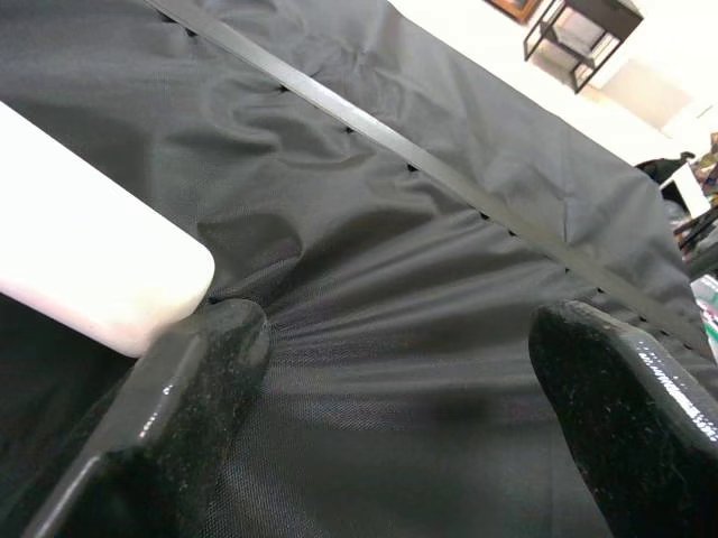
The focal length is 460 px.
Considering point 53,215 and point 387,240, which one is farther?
point 387,240

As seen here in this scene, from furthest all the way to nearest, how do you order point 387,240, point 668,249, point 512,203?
point 668,249
point 512,203
point 387,240

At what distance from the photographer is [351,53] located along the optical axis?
29.8 cm

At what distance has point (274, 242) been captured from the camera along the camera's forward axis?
0.477 feet

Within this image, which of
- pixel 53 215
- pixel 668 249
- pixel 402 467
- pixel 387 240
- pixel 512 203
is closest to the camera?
pixel 53 215

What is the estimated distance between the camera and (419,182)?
0.241 meters

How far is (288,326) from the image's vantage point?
127mm

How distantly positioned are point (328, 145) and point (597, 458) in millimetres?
182

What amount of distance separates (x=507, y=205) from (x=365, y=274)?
0.146m

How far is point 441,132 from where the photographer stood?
286 millimetres

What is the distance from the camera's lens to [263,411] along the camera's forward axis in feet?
0.346

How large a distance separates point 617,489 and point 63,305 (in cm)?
9.7

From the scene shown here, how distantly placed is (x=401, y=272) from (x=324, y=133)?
0.310 ft

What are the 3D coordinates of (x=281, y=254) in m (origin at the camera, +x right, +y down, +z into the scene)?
(-0.026, -0.003, 0.143)

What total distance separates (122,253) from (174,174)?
0.074 metres

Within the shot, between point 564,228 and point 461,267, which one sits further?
point 564,228

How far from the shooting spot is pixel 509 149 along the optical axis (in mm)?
312

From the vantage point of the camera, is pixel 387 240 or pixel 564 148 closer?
pixel 387 240

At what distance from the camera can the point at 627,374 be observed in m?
0.068

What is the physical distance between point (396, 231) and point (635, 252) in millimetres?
209

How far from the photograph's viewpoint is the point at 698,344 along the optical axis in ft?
0.941

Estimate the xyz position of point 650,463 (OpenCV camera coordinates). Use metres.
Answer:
(0.040, 0.027, 0.063)

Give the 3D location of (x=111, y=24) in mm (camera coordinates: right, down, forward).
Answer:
(-115, -111, 209)
